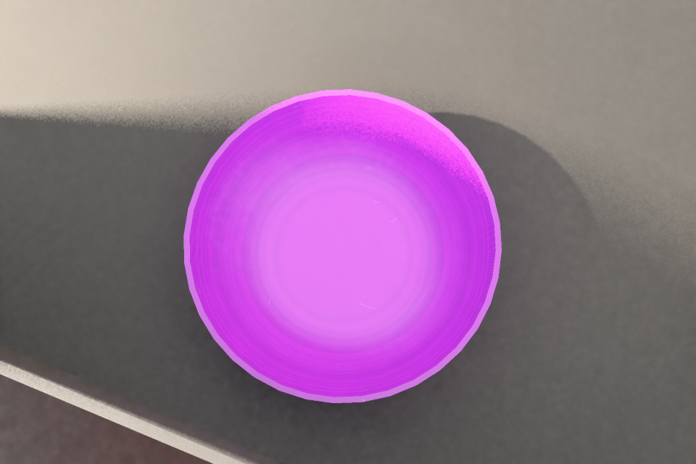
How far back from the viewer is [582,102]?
2.206 ft

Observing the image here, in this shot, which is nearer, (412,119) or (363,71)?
(412,119)

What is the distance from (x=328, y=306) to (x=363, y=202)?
60 millimetres

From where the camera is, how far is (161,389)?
0.647 meters

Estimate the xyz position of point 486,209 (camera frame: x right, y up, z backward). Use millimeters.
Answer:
(71, 12, -624)

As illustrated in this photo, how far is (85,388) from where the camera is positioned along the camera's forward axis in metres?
0.551

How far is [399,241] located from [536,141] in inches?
3.73

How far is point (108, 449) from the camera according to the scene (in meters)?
0.639

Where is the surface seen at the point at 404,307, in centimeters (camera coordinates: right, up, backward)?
(3.0, -4.0, -64.9)

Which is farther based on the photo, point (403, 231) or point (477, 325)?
point (403, 231)

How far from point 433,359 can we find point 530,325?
6.7cm

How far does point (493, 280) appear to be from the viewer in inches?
24.19

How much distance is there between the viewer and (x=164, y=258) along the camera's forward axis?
659 millimetres

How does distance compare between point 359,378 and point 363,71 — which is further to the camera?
point 363,71

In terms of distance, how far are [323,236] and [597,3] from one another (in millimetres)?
203

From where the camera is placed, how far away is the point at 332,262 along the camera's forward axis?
65.4cm

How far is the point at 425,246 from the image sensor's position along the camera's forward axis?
25.75 inches

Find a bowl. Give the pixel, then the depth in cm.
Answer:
[342,246], 65.6 cm
